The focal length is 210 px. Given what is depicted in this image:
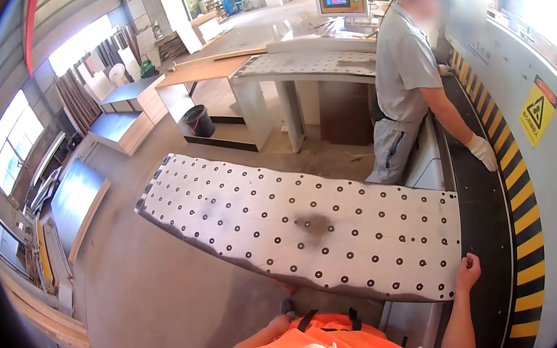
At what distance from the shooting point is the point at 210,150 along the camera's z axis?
2.460 meters

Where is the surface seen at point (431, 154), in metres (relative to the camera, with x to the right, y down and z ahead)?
(0.773, -0.088, 0.851)

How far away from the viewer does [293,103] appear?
1825 millimetres

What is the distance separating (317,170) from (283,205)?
131.0 centimetres

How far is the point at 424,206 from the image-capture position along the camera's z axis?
57.9cm

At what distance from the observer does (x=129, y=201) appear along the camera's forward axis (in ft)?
7.019

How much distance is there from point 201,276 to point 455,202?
196.8 cm

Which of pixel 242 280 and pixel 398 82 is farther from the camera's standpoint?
pixel 242 280

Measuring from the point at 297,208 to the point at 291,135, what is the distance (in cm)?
129.8

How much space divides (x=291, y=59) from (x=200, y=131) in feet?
5.124

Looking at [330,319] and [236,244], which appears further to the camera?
[236,244]

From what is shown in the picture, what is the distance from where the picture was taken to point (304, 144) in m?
2.174

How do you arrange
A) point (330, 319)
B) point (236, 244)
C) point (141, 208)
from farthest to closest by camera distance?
point (141, 208) → point (236, 244) → point (330, 319)

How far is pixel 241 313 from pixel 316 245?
1247mm

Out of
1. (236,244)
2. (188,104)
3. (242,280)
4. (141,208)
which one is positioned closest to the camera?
(236,244)

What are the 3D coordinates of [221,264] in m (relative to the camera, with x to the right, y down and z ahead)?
(-0.509, 0.793, 1.665)

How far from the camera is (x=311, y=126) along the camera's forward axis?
2.137 meters

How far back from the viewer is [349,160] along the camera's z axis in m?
1.992

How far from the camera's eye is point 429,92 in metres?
0.594

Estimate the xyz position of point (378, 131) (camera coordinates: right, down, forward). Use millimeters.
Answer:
(556, -234, 1052)

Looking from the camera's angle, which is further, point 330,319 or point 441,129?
point 441,129

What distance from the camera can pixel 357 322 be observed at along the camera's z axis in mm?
456

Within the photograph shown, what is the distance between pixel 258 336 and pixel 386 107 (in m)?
1.103
